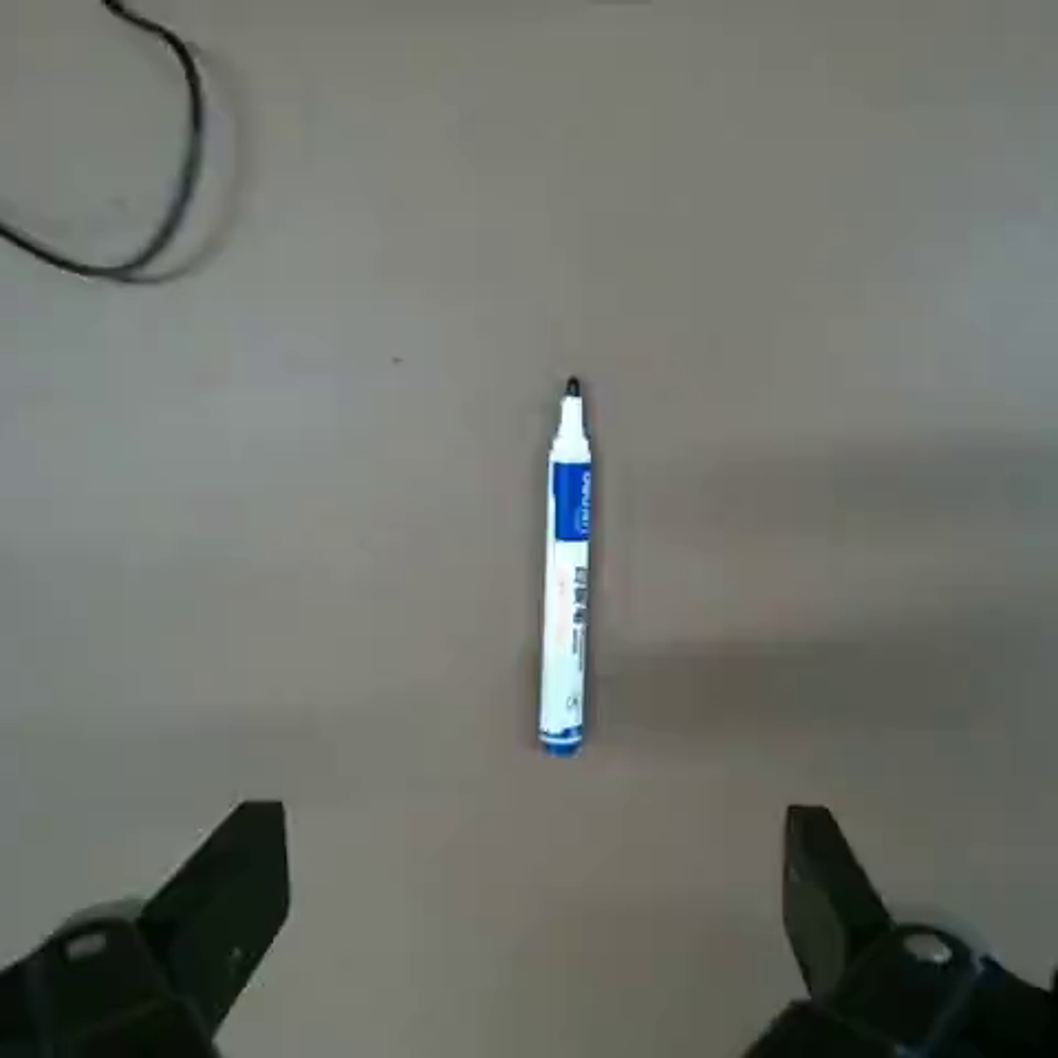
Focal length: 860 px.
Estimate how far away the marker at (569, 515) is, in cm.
31.4
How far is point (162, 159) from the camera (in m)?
0.302
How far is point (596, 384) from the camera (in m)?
0.309
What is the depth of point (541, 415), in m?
0.311
